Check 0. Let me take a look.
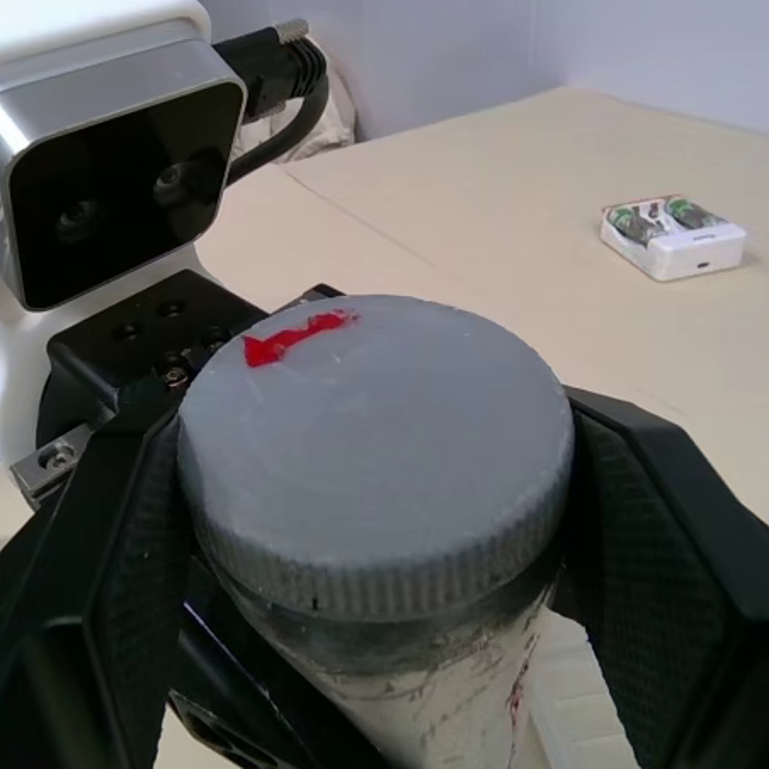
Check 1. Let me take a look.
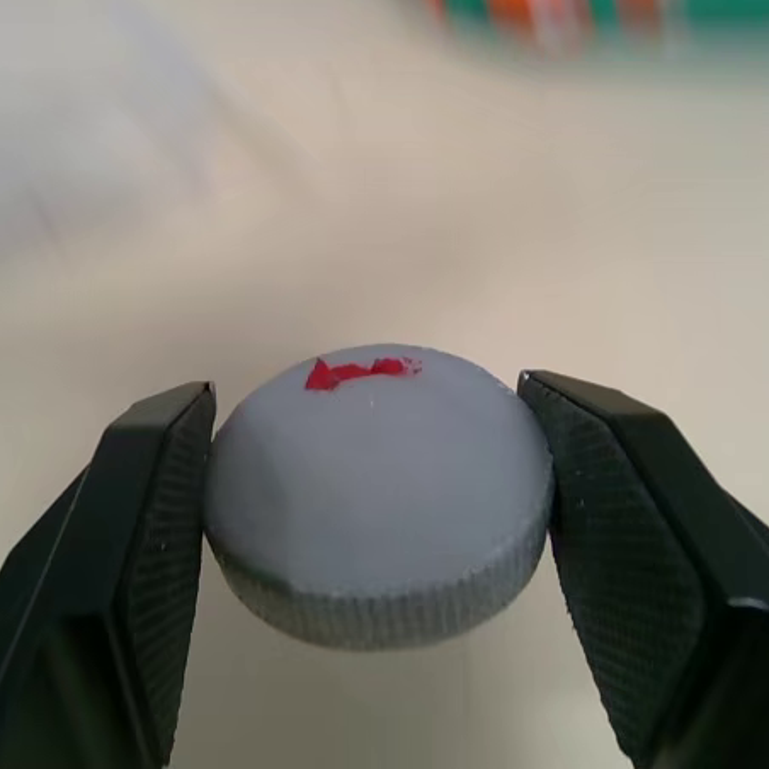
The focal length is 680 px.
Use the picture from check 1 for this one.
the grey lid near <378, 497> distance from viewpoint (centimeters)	7.8
